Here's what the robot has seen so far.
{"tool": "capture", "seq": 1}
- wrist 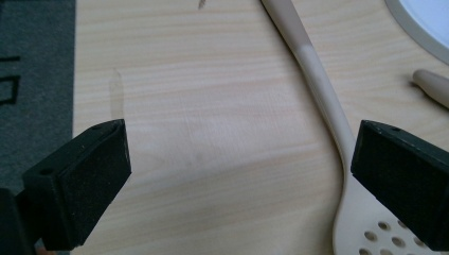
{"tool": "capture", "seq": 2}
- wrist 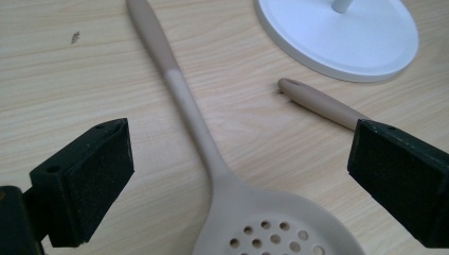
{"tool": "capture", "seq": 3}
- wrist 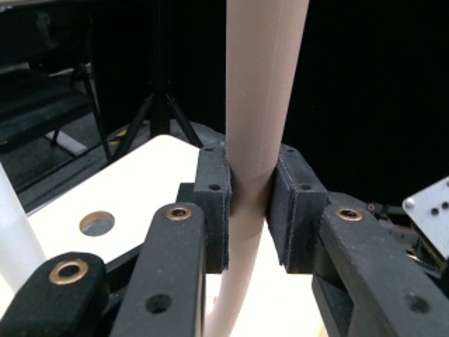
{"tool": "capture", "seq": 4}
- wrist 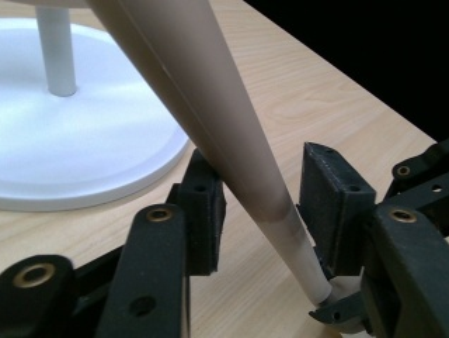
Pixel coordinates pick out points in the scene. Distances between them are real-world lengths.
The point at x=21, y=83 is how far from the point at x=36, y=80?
1.1 centimeters
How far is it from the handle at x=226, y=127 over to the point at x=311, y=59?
44.4 centimeters
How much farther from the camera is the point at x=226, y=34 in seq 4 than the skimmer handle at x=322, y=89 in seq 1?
25.9 centimeters
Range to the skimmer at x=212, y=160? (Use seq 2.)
17.4 centimeters
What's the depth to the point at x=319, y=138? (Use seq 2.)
21.3 centimeters
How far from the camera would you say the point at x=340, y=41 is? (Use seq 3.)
103.6 centimeters
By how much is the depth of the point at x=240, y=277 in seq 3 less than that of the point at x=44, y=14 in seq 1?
87.8 centimeters
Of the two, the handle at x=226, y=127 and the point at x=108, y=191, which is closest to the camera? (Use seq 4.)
The handle at x=226, y=127
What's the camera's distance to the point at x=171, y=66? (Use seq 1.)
18.9 centimeters
